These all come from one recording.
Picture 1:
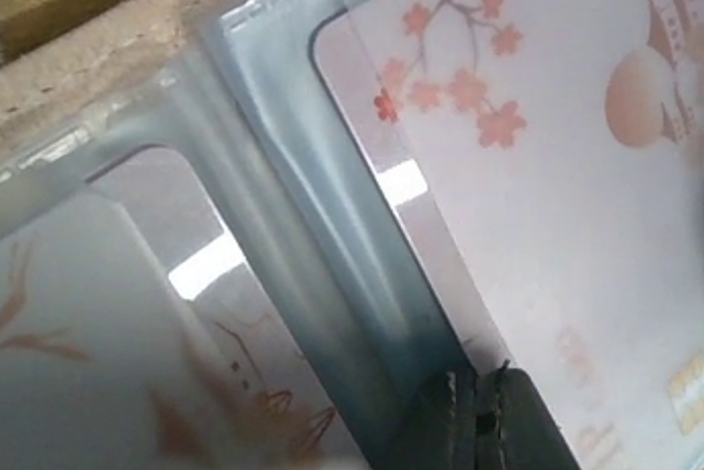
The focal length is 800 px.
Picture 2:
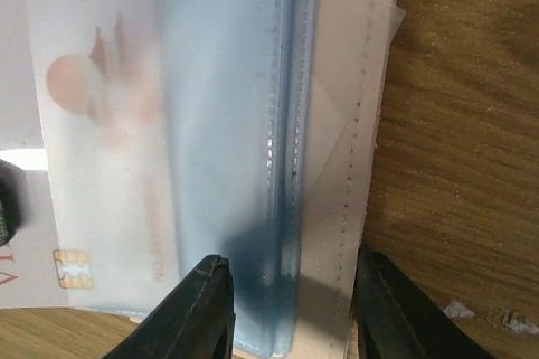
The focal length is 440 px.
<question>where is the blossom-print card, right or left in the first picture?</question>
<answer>right</answer>
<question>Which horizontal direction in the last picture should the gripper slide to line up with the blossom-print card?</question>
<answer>left</answer>
